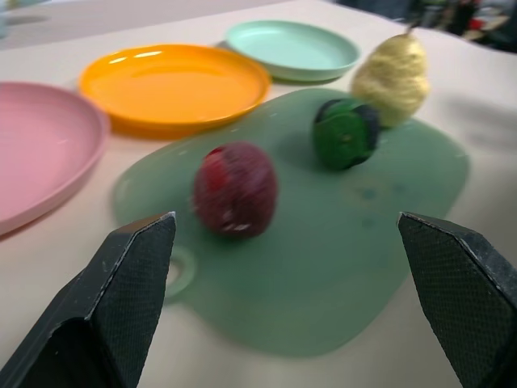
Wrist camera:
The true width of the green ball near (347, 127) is 0.051 metres.
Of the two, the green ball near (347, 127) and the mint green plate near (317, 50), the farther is the mint green plate.
